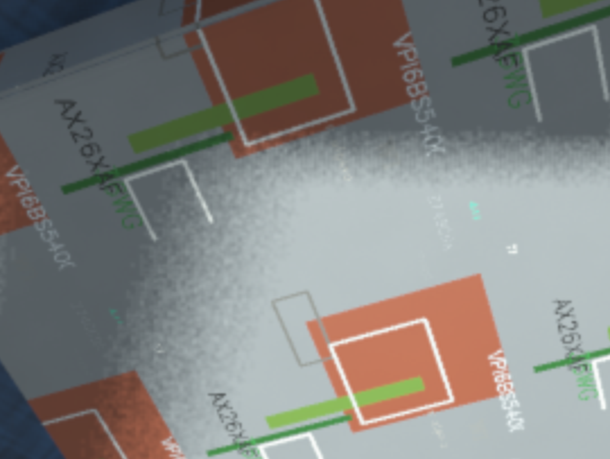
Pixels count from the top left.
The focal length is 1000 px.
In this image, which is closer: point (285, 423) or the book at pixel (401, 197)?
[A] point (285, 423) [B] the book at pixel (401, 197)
B
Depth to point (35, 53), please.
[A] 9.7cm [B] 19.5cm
B
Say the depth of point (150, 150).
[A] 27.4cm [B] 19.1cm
B
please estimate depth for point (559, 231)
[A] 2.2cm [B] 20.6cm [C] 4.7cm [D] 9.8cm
B
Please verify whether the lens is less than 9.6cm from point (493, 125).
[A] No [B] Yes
A
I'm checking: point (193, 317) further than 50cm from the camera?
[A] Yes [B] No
B
